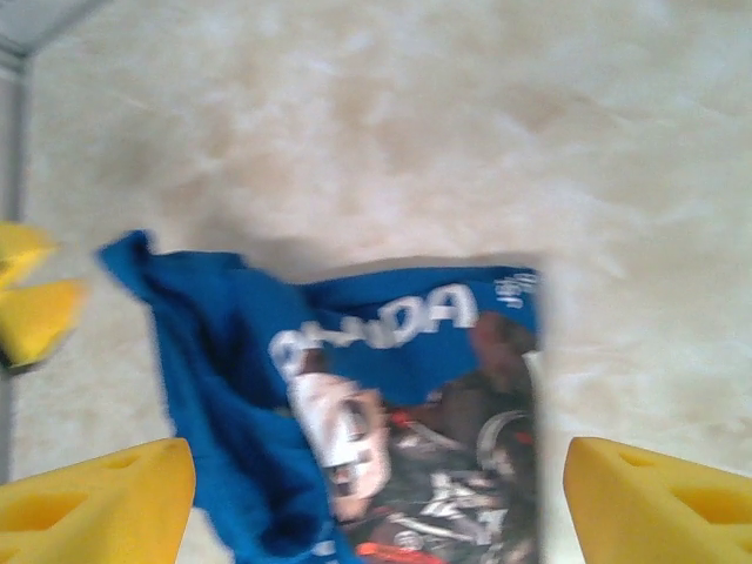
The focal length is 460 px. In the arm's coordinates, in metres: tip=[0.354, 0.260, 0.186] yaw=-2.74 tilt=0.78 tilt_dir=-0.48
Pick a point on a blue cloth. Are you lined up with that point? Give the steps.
Blue cloth: at (233, 326)
Going straight down, the gripper lands at: (553, 388)
Offset right in the picture ≈ -0.183 m
Offset up in the picture ≈ 0.035 m
Picture right, in the arm's axes = (cos(yaw), sin(yaw)) = (cos(-2.74), sin(-2.74)) = (-0.920, -0.391)
Picture up, in the arm's axes = (-sin(yaw), cos(yaw)) = (0.391, -0.920)
Move = offset right · picture right + offset up · picture up = -0.183 · (-0.920, -0.391) + 0.035 · (0.391, -0.920) = (0.182, 0.039) m
Goal = tip + move = (0.354, 0.260) + (0.182, 0.039) = (0.536, 0.299) m
Length of the move = √(0.182² + 0.039²) = 0.186 m
Lined up (within 0.02 m)? 0.186 ≥ 0.02, so no
